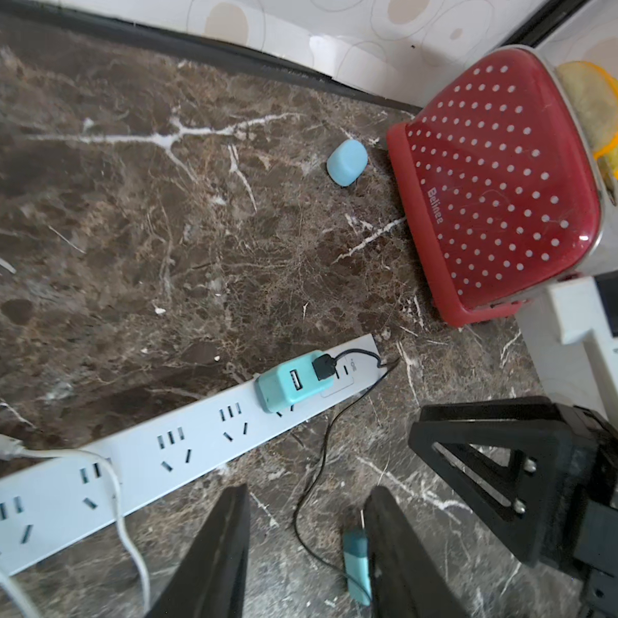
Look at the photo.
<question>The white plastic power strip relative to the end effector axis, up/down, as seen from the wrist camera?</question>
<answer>8.0 centimeters down</answer>
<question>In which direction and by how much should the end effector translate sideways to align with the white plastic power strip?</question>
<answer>13.8 centimeters left</answer>
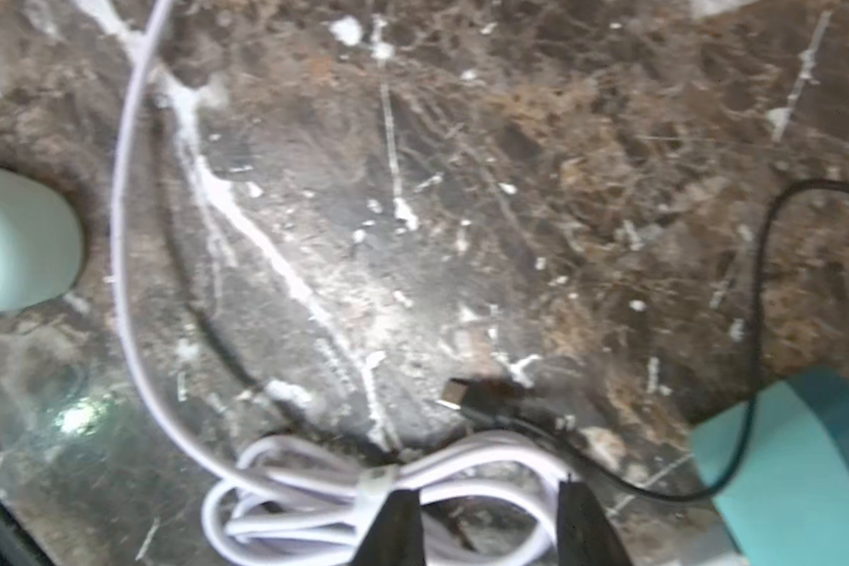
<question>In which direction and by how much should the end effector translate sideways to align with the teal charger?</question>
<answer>8.3 centimeters right</answer>
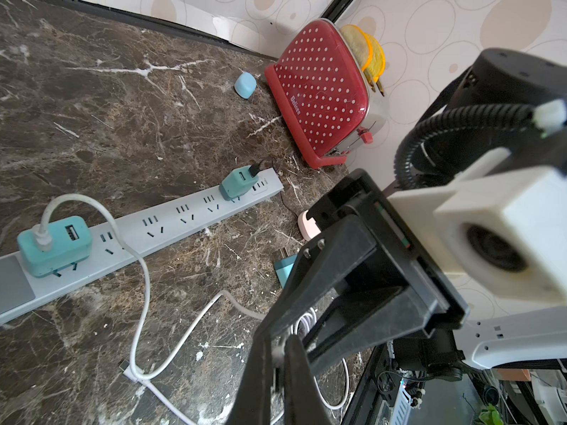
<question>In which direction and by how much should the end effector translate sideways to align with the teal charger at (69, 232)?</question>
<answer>16.3 centimeters left</answer>
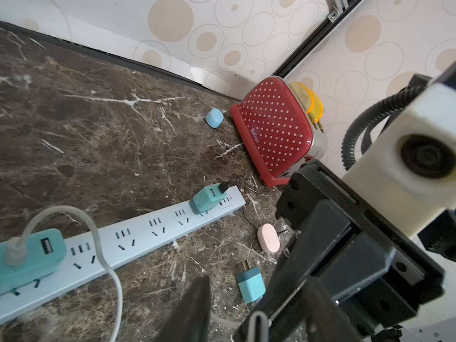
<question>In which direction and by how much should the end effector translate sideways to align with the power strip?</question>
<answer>14.9 centimeters left</answer>
